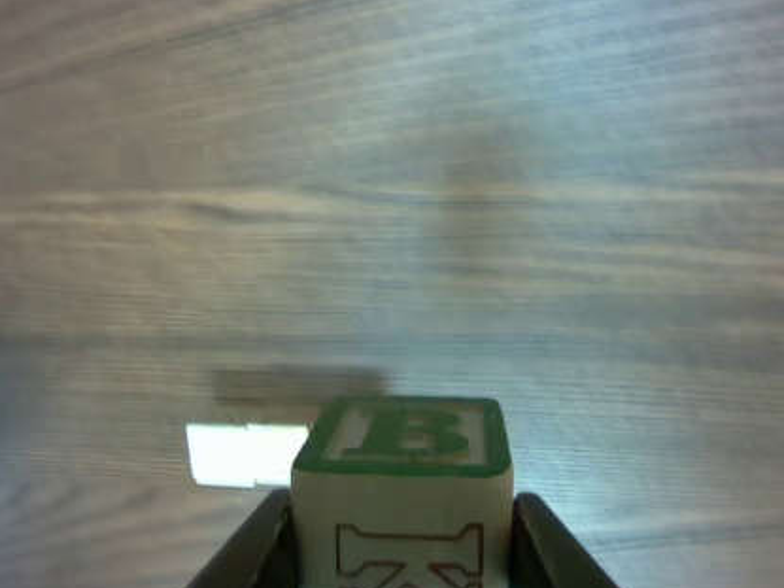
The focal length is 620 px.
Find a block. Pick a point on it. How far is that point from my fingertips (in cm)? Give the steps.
Where the fingertips would meet: at (401, 527), depth ≈ 9.5 cm
Block: at (401, 473), depth ≈ 8.2 cm
Forward = object depth − fingertip depth = 8.2 − 9.5 = -1.3 cm
Right of the fingertips ≈ 0.0 cm
Down from the fingertips ≈ -1.2 cm
Distance = √(forward² + right² + down²) = √((-1.3)² + 0.0² + (-1.2)²) = 1.8 cm
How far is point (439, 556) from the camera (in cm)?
8.3
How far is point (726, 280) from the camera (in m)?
0.271
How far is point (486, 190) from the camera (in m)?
0.276
